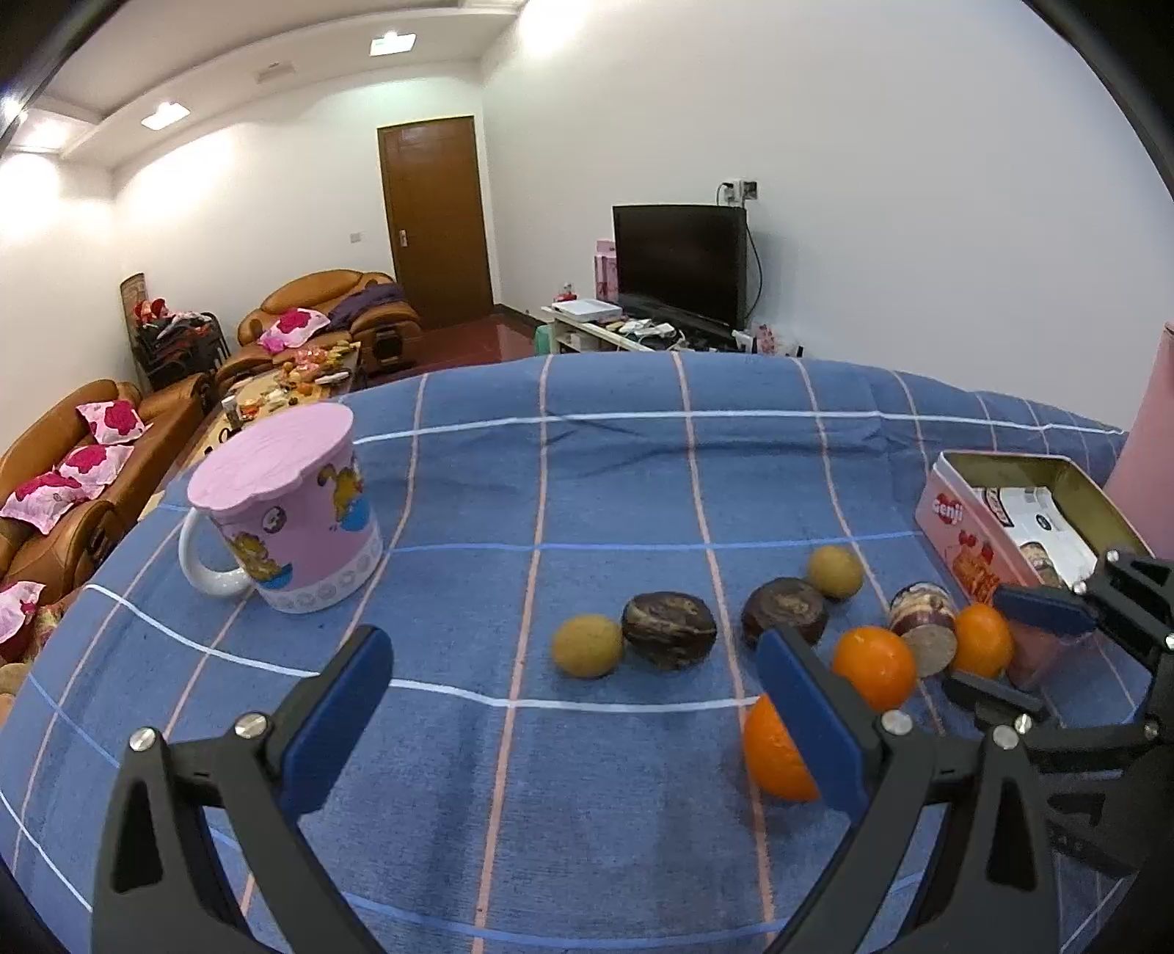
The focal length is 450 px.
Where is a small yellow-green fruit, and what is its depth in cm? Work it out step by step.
Position in the image: (588, 643)
Endpoints: (552, 646), (622, 646)
Size in the image = 622 - 552 = 70 px
Actual size: about 2.7 cm
Distance = focal length * actual size / size in the image = 450 * 2.7 / 70 = 17.4 cm
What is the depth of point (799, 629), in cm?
15.9
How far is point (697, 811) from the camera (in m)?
0.12
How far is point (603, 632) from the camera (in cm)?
16.7
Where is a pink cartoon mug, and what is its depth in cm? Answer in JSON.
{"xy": [283, 494], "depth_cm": 17.0}
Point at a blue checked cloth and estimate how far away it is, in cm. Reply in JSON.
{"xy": [511, 806], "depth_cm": 12.9}
